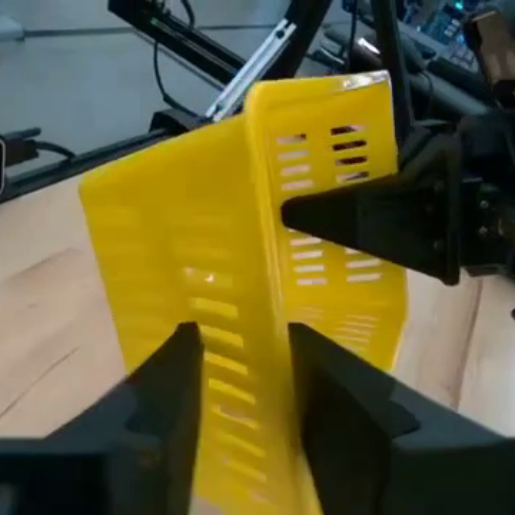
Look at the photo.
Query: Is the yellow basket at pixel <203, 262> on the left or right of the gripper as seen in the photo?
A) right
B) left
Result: B)
